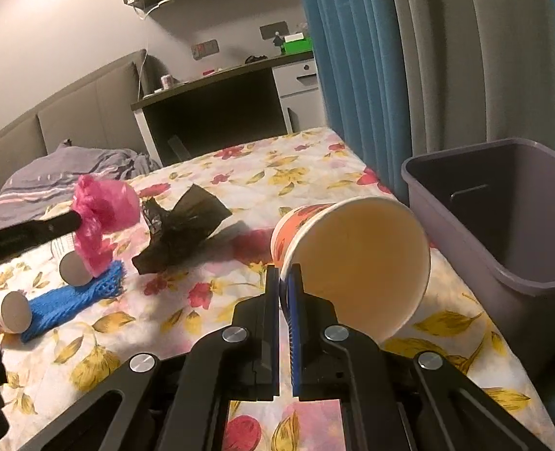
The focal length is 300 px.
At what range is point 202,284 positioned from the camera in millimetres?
298

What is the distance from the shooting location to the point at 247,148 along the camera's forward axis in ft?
2.115

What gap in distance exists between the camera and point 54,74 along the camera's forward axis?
1552mm

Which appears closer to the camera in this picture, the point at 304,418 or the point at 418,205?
the point at 304,418

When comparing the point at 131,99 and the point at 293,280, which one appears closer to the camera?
the point at 293,280

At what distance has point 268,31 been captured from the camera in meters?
1.634

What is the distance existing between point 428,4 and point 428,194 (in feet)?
1.048

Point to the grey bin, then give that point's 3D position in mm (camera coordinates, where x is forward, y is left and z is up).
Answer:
[526,225], at (337, -373, -8)

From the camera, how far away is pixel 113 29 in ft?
4.857

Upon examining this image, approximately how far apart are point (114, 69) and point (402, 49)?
1762mm

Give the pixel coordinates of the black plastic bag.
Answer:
(182,230)

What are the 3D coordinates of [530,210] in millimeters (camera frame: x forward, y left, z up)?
(323, -369, 13)

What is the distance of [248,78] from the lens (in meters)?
1.416

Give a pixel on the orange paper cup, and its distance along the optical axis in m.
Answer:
(352,255), 0.135 m

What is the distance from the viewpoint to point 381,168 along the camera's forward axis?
80.5 cm

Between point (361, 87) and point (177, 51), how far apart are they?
143.4 cm

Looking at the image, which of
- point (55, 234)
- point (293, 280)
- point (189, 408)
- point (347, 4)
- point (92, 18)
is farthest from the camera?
point (92, 18)

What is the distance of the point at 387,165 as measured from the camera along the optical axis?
749mm

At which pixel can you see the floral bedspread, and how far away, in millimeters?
(167, 322), 262 millimeters

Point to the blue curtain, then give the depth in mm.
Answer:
(332,31), 859 mm

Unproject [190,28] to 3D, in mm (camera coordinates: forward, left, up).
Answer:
(1574, 569, 1253)

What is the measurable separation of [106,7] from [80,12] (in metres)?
0.226
